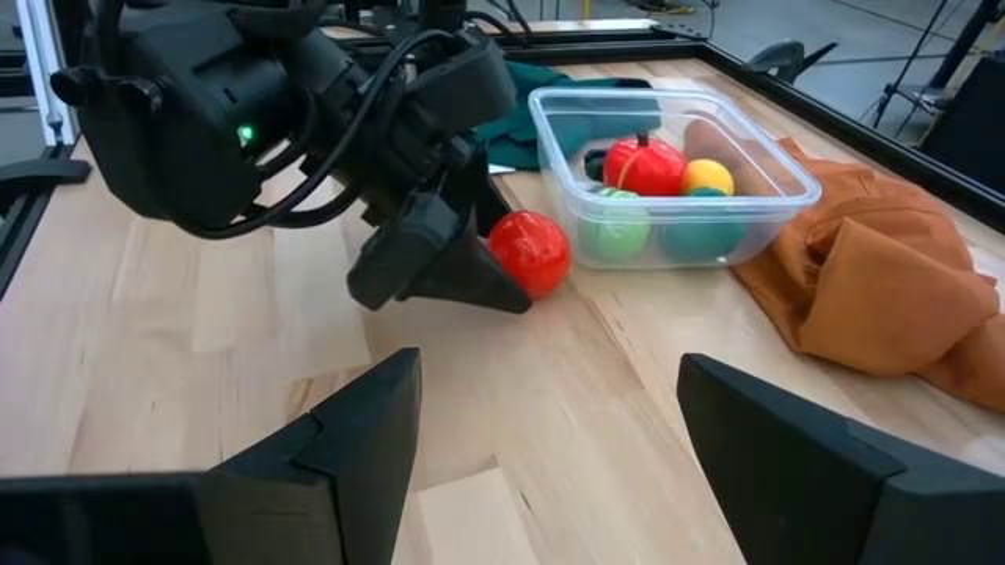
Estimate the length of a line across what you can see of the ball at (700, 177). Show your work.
Actual span ≈ 3.4 cm
Edges: (683, 177), (730, 177)
Apparent span = 730 − 683 = 47 px
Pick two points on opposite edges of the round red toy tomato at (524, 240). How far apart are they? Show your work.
Actual span ≈ 5.3 cm
Edges: (504, 218), (562, 280)
Apparent span = √((562 − 504)² + (280 − 218)²) = 85 px
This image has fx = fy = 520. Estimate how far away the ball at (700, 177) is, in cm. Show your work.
Depth = focal length × actual span ÷ apparent span = 520 × 3.4 ÷ 47 = 37.6 cm
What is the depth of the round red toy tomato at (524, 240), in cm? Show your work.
Depth = focal length × actual span ÷ apparent span = 520 × 5.3 ÷ 85 = 32.4 cm
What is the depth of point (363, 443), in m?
0.069
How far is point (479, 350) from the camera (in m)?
0.294
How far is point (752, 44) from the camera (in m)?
3.557
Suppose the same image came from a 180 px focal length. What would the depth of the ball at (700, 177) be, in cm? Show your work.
Depth = focal length × actual span ÷ apparent span = 180 × 3.4 ÷ 47 = 13.0 cm
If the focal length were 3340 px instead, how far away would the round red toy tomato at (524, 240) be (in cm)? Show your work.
Depth = focal length × actual span ÷ apparent span = 3340 × 5.3 ÷ 85 = 208.3 cm
